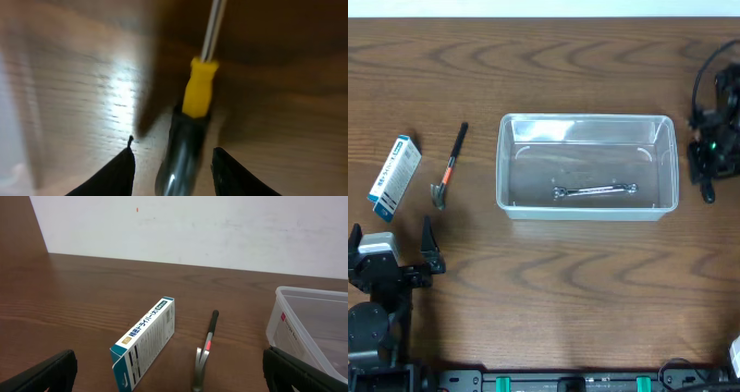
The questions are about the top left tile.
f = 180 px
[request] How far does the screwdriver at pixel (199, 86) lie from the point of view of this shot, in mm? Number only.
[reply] 75
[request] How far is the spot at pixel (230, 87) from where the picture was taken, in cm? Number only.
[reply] 8.7
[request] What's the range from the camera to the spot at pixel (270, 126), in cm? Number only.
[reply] 9.7
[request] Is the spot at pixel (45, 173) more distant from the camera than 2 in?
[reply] yep
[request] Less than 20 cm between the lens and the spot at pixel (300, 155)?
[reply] yep
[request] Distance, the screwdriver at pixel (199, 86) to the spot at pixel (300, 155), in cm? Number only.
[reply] 8.5
